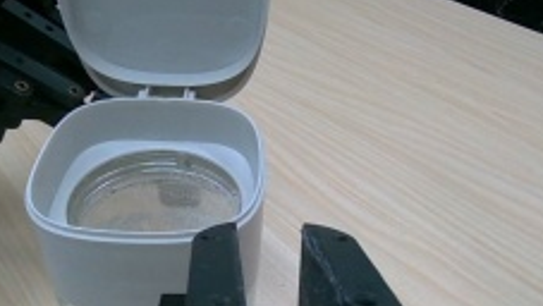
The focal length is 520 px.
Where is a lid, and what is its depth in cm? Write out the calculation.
Pixel: (163, 5)
Edge pixels: (65, 23), (264, 23)
Size in the image = 264 - 65 = 199 px
Real size ≈ 7.6 cm
Distance from the camera = focal length * real size / size in the image = 520 * 7.6 / 199 = 19.9 cm
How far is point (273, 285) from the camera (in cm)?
26.6
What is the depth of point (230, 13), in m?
0.20
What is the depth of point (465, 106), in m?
0.40
